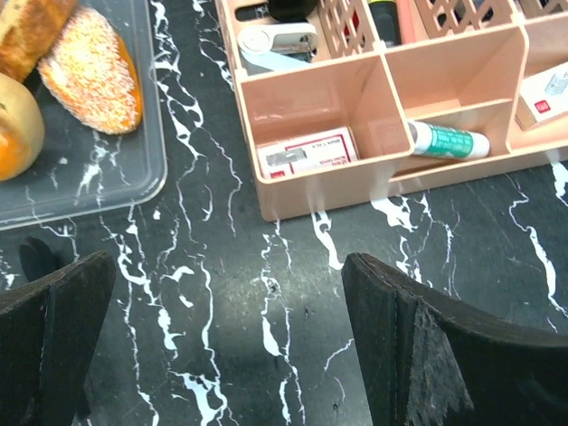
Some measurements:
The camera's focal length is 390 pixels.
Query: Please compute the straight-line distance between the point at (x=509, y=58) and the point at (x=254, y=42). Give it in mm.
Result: Best guess: 165 mm.
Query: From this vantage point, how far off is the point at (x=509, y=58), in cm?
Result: That's 24.2 cm.
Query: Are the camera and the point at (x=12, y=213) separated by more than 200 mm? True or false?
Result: True
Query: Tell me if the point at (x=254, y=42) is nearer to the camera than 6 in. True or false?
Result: False
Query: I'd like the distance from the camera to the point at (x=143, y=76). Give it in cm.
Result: The point at (x=143, y=76) sits about 30.6 cm away.
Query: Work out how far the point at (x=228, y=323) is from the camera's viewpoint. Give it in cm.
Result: Somewhere near 27.0 cm.
